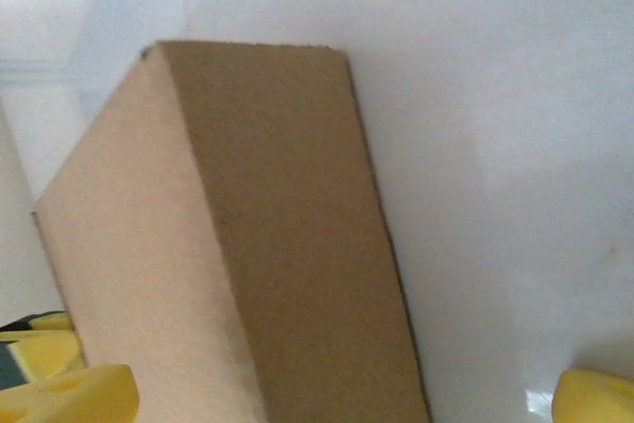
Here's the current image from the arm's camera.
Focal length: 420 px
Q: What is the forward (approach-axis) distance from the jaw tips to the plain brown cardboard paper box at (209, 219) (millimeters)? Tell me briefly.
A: Around 8 millimeters to go.
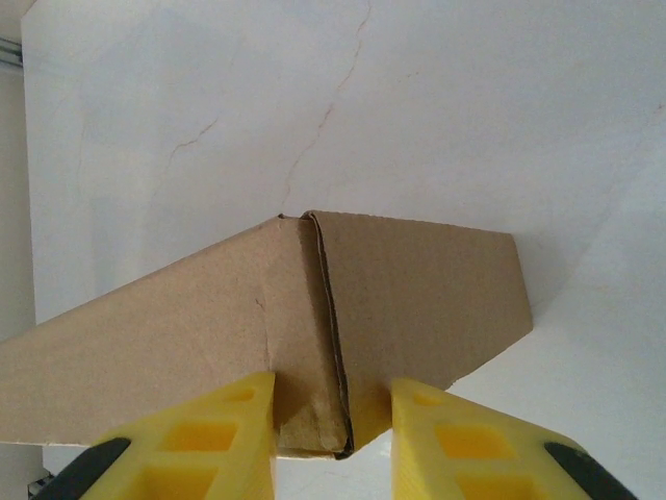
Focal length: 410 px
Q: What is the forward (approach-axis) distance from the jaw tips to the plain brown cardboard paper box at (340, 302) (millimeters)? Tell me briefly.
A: Around 6 millimeters to go.
